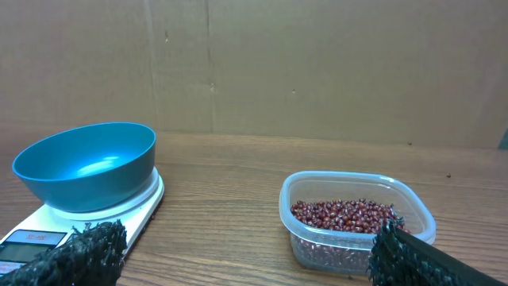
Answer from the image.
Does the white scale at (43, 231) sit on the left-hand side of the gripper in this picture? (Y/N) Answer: Y
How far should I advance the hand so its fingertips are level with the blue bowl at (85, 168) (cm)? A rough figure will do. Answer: 28 cm
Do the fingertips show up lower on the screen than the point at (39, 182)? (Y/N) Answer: Y
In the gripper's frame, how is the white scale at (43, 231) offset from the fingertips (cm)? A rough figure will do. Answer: 26 cm left, 16 cm down, 17 cm forward
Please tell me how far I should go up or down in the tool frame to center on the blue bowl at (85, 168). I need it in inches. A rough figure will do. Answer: 5 in down
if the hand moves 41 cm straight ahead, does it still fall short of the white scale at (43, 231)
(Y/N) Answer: N
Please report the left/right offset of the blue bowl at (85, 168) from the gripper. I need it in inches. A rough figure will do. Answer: 10 in left
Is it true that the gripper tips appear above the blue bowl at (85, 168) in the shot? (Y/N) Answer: N
